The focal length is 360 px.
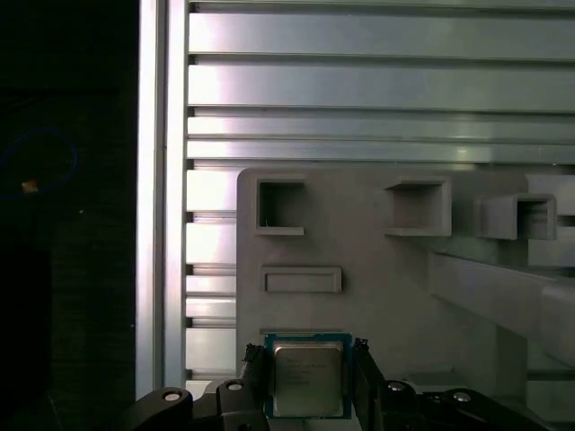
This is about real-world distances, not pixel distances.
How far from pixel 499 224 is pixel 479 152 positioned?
0.209 feet

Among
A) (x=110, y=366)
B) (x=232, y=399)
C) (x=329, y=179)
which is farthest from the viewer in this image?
(x=110, y=366)

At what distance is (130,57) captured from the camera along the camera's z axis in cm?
111.0

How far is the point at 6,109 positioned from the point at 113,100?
33.3cm

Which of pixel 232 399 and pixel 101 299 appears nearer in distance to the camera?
pixel 232 399

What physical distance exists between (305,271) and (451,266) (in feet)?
0.316

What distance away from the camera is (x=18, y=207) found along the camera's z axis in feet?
3.637

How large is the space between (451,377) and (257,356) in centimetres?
18.3

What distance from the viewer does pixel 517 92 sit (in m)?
0.270

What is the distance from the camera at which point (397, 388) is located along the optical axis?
0.106 metres

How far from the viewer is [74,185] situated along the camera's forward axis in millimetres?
1113

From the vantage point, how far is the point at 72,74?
43.80 inches

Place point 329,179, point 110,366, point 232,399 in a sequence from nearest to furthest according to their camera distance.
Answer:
point 232,399, point 329,179, point 110,366

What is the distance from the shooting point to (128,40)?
1.109m

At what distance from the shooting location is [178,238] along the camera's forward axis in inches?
10.54

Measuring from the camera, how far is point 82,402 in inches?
43.51

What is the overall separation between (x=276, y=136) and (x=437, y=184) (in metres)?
0.120

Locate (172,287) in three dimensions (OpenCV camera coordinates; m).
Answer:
(-0.087, 0.051, 0.268)

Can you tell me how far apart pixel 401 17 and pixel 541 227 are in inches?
7.20

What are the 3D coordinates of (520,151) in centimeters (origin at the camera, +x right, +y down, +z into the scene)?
(17.9, -5.3, 27.0)

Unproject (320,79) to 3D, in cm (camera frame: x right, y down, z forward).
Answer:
(2.5, -10.6, 26.8)

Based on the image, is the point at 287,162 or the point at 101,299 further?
the point at 101,299

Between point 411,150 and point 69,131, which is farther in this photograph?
point 69,131
